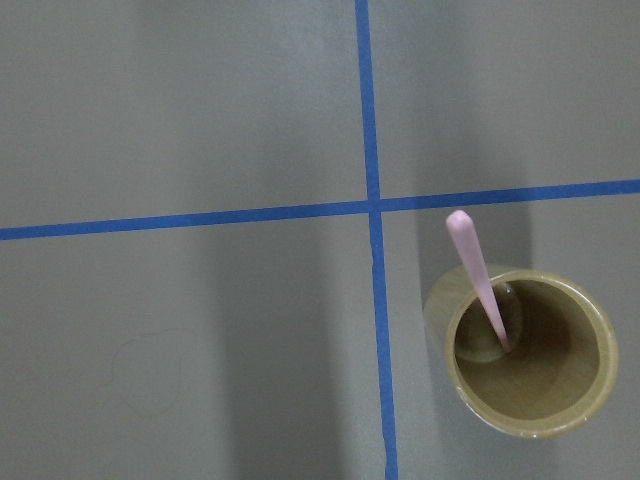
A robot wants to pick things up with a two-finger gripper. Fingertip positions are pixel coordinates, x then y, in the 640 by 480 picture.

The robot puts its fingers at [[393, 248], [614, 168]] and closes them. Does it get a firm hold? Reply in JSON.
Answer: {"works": false, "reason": "off_balance"}

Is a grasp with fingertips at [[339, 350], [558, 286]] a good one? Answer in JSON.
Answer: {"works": false, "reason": "misses"}

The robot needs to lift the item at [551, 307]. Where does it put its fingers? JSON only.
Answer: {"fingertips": [[430, 330], [612, 305]]}

